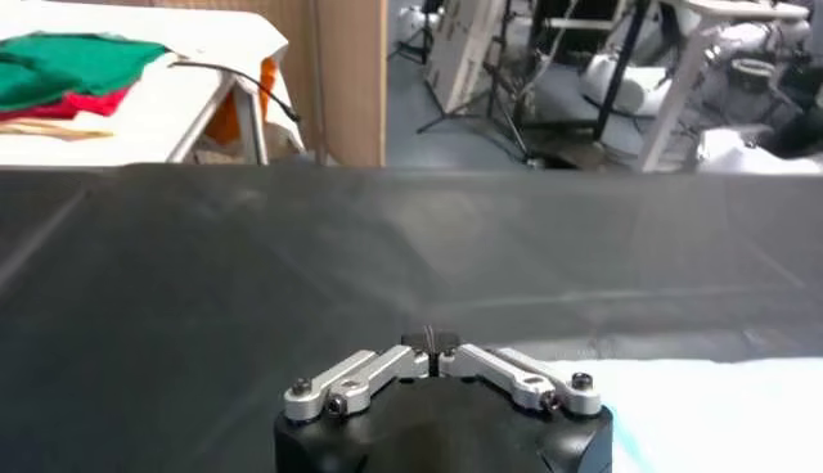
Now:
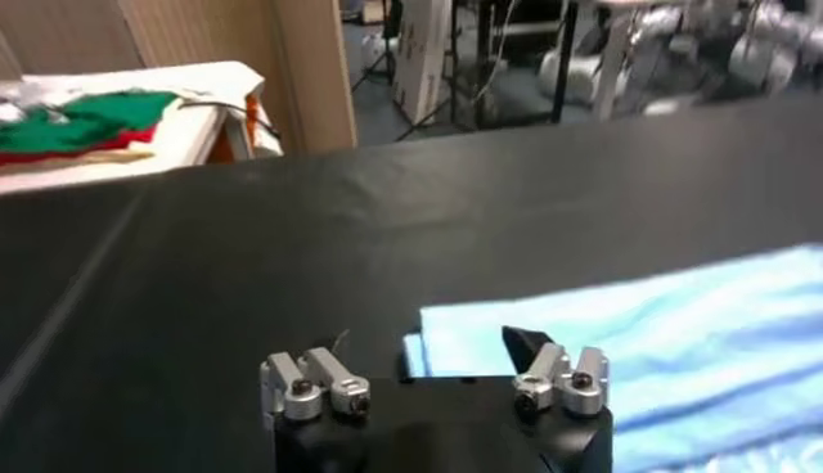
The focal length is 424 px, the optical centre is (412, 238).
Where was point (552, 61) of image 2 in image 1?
[603, 64]
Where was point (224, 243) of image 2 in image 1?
[174, 329]
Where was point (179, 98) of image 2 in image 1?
[171, 53]
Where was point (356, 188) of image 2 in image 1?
[402, 245]
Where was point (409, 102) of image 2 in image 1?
[443, 86]
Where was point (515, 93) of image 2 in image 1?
[556, 92]
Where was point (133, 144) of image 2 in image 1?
[83, 115]
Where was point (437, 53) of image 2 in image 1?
[483, 37]
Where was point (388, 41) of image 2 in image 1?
[429, 16]
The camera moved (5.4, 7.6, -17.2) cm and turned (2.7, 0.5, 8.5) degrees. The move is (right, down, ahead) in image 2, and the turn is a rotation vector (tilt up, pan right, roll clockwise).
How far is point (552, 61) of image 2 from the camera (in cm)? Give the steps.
Match in image 1: (603, 64)
Lens distortion: small
With the camera's turn undone = (603, 64) rotated by (-2.7, -0.5, -8.5) degrees = (569, 62)
Disparity in x = 569 - 552 = 17 px
Pixels from centre = 569 - 412 = 157 px
Depth = (focal length · move right - pixels from centre · move ahead) / disparity = (424 · 5.4 - 157 · (-17.2)) / 17 = (2289.6 - (-2700.4)) / 17 = 4990 / 17 = 293.5 cm
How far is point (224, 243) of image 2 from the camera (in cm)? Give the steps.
Match in image 1: (174, 329)
Lens distortion: small
With the camera's turn undone = (174, 329) rotated by (-2.7, -0.5, -8.5) degrees = (184, 386)
Disparity in y = 386 - 243 = 143 px
Pixels from centre = 386 - 238 = 148 px
Depth = (focal length · move down - pixels from centre · move ahead) / disparity = (424 · 7.6 - 148 · (-17.2)) / 143 = (3222.4 - (-2545.6)) / 143 = 5768 / 143 = 40.3 cm
